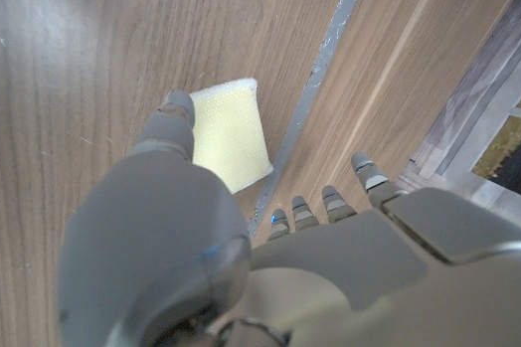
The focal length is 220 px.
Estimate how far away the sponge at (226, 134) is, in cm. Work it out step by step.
Physical size ≈ 10.0 cm
Edge pixels: (218, 85), (237, 191)
Size in the image = √((237 - 218)² + (191 - 85)²) = 108 px
Distance = focal length × physical size / size in the image = 220 × 10.0 / 108 = 20.4 cm
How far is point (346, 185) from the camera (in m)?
0.347
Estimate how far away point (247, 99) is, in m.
0.193
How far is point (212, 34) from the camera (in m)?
0.175
